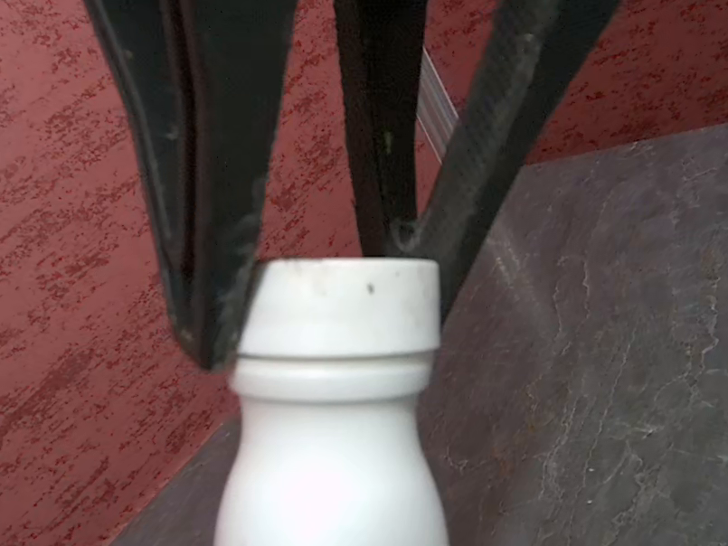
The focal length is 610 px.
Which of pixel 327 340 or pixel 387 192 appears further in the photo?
pixel 387 192

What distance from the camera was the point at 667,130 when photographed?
0.629 metres

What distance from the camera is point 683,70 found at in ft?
1.923

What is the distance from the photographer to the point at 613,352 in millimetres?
375

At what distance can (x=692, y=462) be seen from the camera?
0.290 metres

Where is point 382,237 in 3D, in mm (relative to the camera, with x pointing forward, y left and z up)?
(100, -3, 6)

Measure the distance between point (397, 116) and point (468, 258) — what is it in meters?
0.031

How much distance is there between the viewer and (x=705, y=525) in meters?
0.263

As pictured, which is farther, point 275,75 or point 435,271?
point 435,271

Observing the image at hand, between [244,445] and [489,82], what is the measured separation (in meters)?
0.055

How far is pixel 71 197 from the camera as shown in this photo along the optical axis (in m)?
0.512

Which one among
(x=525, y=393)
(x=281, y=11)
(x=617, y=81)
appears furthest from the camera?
(x=617, y=81)

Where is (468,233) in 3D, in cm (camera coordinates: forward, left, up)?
(8.5, -1.4, 0.5)

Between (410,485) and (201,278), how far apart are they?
37 mm

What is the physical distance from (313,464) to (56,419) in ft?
1.643

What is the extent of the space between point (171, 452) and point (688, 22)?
0.595m

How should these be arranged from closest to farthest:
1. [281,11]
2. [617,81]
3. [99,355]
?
[281,11], [99,355], [617,81]

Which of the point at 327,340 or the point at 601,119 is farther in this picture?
the point at 601,119

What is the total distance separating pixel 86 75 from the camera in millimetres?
521

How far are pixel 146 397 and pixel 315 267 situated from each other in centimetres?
52.3

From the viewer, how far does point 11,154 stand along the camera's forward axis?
48.2 cm

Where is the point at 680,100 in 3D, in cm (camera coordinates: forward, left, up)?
(60.4, -30.3, 15.6)

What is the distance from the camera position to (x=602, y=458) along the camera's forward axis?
1.037 feet
